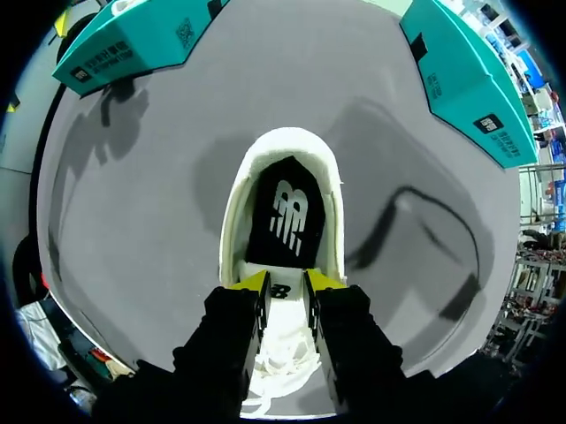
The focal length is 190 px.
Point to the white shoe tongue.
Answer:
(281, 292)

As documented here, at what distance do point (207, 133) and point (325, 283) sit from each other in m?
0.198

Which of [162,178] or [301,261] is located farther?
[162,178]

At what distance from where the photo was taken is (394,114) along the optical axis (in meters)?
0.209

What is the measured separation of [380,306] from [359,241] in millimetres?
104

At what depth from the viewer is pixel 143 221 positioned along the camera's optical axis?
18.8 cm

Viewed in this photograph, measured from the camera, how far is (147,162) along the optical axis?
7.50 inches

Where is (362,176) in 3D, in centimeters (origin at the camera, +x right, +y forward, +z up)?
(8.6, 20.3, 3.2)

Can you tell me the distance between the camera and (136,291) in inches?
7.22

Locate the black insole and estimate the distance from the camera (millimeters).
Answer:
(285, 216), 152 millimeters

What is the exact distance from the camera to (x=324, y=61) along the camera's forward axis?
0.678 feet

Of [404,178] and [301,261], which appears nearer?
[301,261]

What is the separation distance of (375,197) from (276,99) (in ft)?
0.545

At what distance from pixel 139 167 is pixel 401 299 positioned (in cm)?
40.3

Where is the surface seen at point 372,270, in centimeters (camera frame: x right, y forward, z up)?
(10.4, 20.1, -8.2)

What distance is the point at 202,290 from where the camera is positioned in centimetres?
19.0

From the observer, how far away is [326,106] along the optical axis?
0.204 meters

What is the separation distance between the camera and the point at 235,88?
19.9 centimetres

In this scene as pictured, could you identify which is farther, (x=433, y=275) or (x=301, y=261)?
(x=433, y=275)
